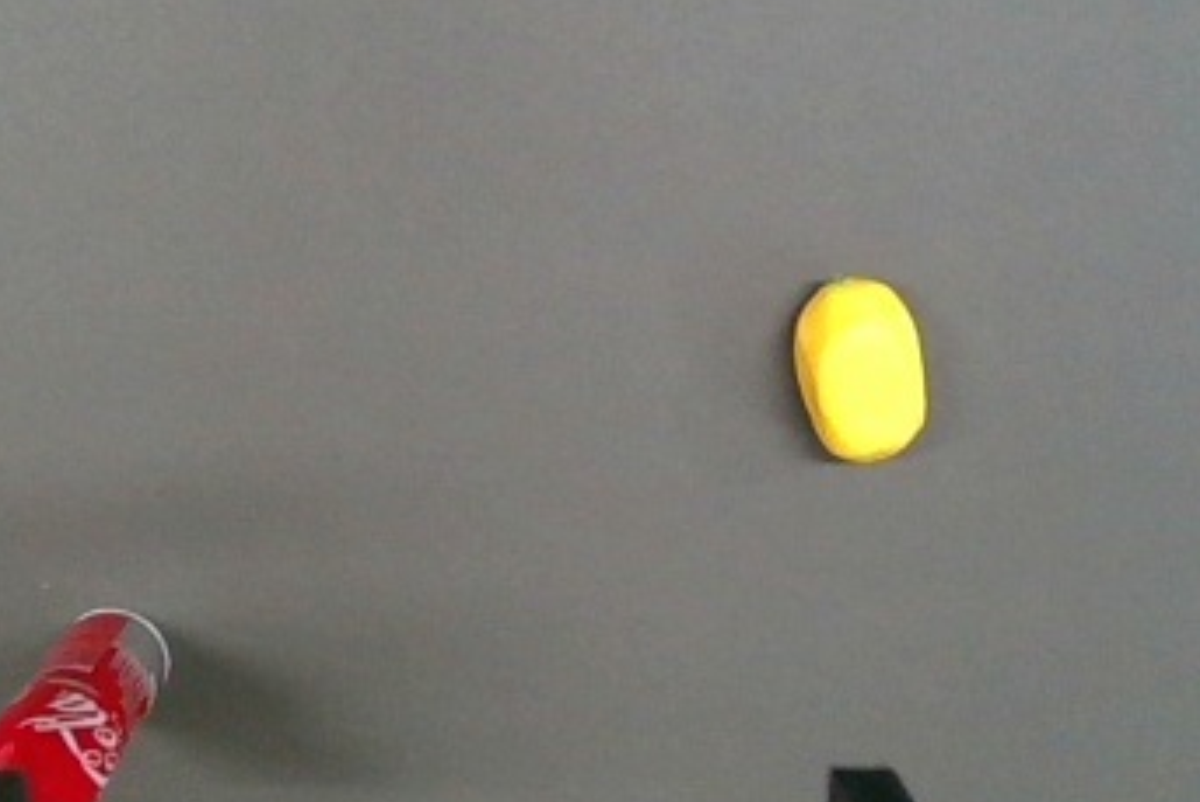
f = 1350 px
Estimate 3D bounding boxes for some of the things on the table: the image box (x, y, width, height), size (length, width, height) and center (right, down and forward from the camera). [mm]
- yellow oval object: [794, 277, 133, 185], [75, 51, 41], [112, -17, 603] mm

